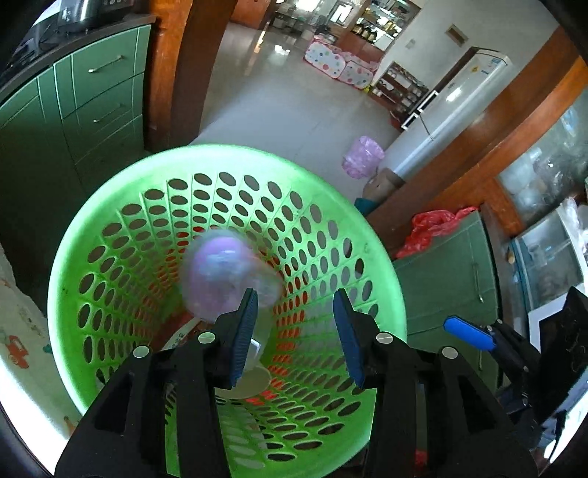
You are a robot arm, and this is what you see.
Taking depth into account, the spot at <435, 71> and the blurred plastic cup near <220, 272> are 426.0 cm apart.
The range from the camera to the blurred plastic cup near <220, 272> is 22.1 cm.
The spot at <195, 252> lies at a distance from the green basket near <110, 206> of about 11.9 cm.
The picture puts the spot at <246, 50> at a depth of 221.5 cm.
Between the green basket near <110, 206> and the spot at <195, 252>, the one lying at greater depth is the spot at <195, 252>.
Measured from the camera, the spot at <435, 71> is 242.7 cm away.
